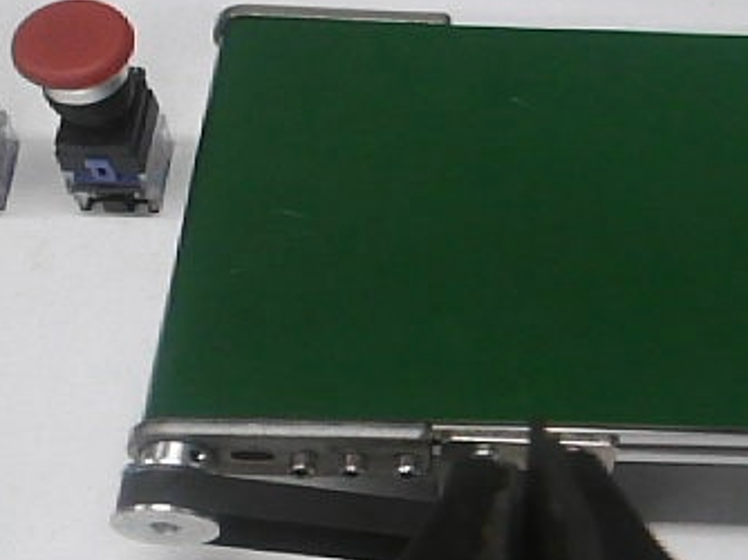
is a 20 millimeters opening between the fingers too small for the red button? Write 1 for yes and 0 for no. 1
Which way should someone move the red button so it appears centred left-to-right in the photo, with the camera unchanged? right
